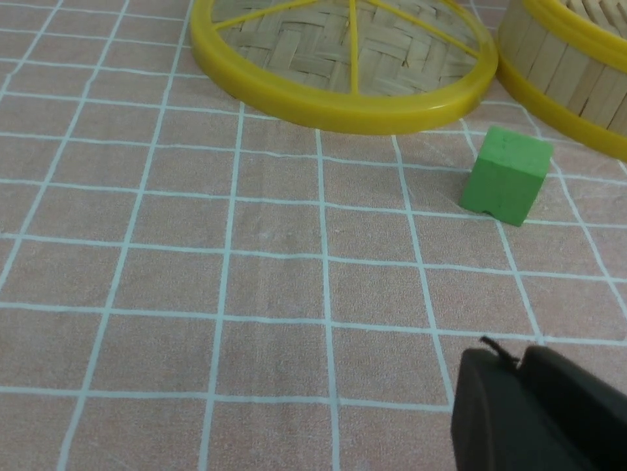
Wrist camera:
Quick one: depth of the spot at x=242, y=264 (inches)? Answer in a sentence. Relative to the camera, the spot at x=242, y=264 sits at a depth of 11.0 in.
Which has more distance from the camera: the spot at x=499, y=218 or the spot at x=326, y=291? Answer in a sentence. Between the spot at x=326, y=291 and the spot at x=499, y=218, the more distant from the lens is the spot at x=499, y=218.
Estimate the distance from the camera to the spot at x=341, y=86. Give it in inches. Answer in a sentence. The depth at the spot at x=341, y=86 is 14.6 in.
Tell which is farther away: the spot at x=128, y=181 or the spot at x=70, y=381. Answer in a sentence. Between the spot at x=128, y=181 and the spot at x=70, y=381, the one lying at greater depth is the spot at x=128, y=181.
Checking: how far is the spot at x=77, y=315 from my camera right now (inches)? Answer in a sentence. Measured from the camera, the spot at x=77, y=315 is 9.7 in away.
Roughly how far is the spot at x=70, y=381 from the spot at x=341, y=86 in the actual scene (inches)? Answer in a sentence. The spot at x=341, y=86 lies at a distance from the spot at x=70, y=381 of about 9.3 in.
